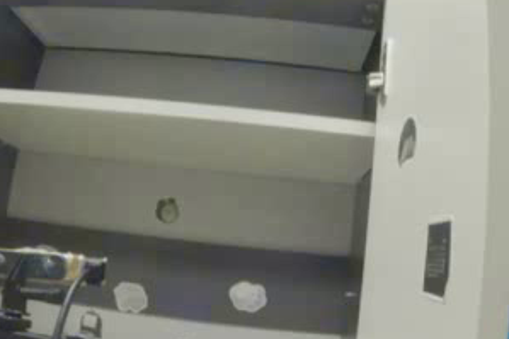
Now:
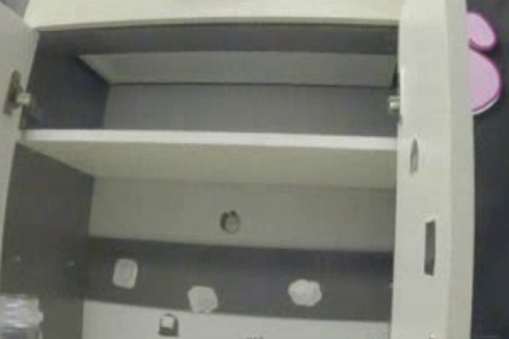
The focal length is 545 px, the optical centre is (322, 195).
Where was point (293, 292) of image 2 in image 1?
[235, 295]
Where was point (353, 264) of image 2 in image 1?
[303, 268]
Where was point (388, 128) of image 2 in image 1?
[366, 111]
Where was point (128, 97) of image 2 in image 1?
[62, 63]
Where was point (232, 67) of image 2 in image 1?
[185, 34]
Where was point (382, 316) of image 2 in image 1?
[337, 326]
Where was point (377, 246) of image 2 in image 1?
[332, 248]
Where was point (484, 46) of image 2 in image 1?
hidden
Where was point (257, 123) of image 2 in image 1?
[207, 101]
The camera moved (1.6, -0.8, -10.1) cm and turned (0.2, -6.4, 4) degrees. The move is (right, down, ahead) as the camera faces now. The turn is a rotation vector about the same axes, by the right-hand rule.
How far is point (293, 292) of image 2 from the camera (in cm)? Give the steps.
Match in image 1: (235, 295)
Lens distortion: too large to triangulate
Estimated depth ≈ 81.8 cm
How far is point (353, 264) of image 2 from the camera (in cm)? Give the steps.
Match in image 1: (303, 268)
Lens distortion: too large to triangulate
Estimated depth ≈ 82.3 cm
